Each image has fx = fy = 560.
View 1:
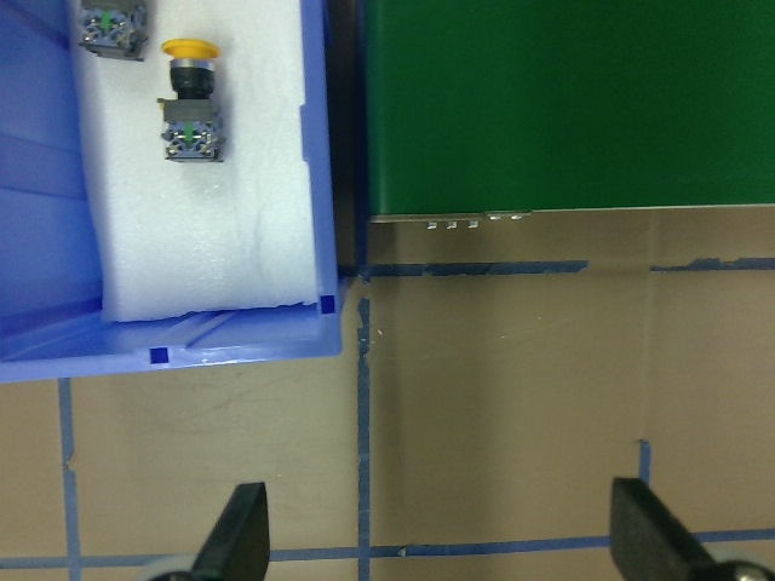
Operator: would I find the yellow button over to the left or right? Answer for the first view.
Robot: Left.
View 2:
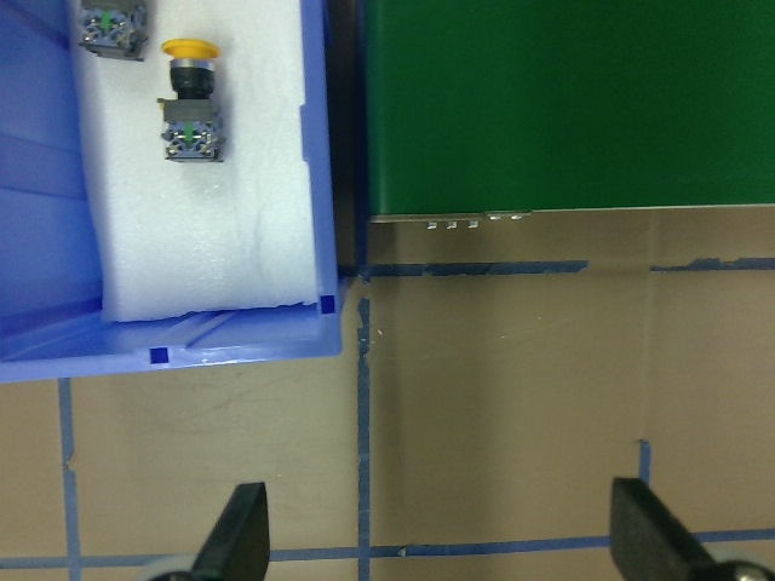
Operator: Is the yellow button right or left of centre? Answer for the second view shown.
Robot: Left.
